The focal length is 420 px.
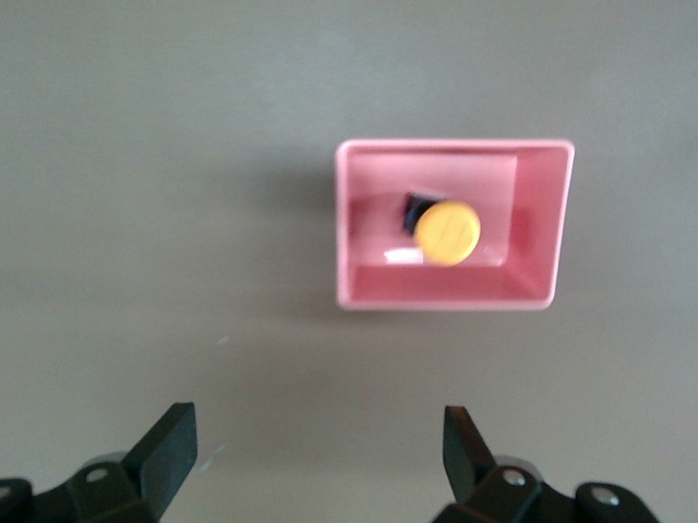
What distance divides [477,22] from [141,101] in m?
0.25

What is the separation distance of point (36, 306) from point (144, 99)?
203 mm

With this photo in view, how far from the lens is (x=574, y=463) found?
0.41 meters

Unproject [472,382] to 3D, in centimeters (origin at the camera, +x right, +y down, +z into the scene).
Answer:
(10.9, 10.8, 38.1)

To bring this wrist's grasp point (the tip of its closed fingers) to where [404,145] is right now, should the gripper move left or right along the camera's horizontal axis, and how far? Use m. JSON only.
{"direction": "right", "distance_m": 0.043}

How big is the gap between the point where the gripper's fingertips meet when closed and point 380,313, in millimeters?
202

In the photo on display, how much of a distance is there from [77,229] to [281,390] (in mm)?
218

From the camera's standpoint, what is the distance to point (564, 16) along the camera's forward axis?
0.30 metres

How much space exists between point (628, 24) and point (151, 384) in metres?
0.48

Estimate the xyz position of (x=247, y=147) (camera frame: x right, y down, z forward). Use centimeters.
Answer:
(-8.0, -8.9, 32.3)

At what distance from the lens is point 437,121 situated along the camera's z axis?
12.50 inches

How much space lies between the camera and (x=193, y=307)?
0.36m

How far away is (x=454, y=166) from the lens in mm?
326

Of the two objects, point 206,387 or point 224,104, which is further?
point 206,387

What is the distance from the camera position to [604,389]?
1.255 ft

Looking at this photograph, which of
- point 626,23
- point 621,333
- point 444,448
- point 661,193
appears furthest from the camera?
point 621,333

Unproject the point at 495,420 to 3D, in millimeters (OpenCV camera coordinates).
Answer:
(134, 146, 392)

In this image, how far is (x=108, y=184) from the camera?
0.33 m

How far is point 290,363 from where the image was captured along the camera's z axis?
37.5 centimetres

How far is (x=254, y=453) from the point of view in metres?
0.40

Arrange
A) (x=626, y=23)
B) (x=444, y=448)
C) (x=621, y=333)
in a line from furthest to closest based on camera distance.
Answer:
(x=621, y=333) → (x=626, y=23) → (x=444, y=448)

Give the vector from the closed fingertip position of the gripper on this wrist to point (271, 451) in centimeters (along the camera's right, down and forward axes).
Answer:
(-6.6, 12.0, 23.7)

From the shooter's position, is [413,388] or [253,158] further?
[413,388]

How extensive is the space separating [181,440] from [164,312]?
9.76 inches

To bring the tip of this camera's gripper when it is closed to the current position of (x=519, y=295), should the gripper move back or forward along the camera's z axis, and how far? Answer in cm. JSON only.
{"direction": "forward", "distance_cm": 13.3}

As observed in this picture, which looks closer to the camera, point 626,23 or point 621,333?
point 626,23

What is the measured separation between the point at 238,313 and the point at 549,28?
12.77 inches
